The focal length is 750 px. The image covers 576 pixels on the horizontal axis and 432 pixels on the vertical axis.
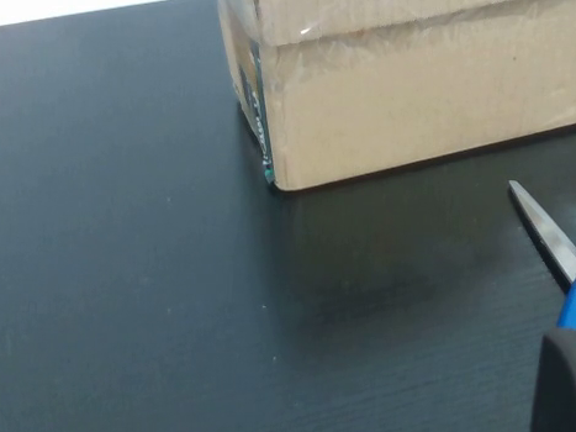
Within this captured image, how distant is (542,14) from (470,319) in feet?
0.468

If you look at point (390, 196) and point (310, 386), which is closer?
point (310, 386)

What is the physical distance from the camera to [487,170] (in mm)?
366

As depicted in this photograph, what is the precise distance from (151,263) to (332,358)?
9.8cm

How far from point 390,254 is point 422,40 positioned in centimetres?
9.5

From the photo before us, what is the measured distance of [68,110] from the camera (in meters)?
0.442

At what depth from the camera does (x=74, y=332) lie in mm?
306

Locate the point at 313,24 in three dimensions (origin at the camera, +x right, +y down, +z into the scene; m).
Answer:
(0.011, -0.079, 0.309)

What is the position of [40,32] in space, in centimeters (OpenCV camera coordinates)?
(-17.0, -12.6, 52.6)

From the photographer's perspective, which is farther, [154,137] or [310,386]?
[154,137]

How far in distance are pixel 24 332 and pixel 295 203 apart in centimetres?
13.3

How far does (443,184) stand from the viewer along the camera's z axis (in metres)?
0.361

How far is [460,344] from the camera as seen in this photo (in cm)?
28.5

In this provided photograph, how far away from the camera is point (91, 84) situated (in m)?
0.463

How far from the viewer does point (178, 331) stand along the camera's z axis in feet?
0.991

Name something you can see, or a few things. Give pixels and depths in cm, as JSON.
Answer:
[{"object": "scissors blade", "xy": [549, 240], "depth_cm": 31.9}]

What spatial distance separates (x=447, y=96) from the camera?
0.352m

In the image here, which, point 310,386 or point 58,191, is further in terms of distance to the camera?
point 58,191
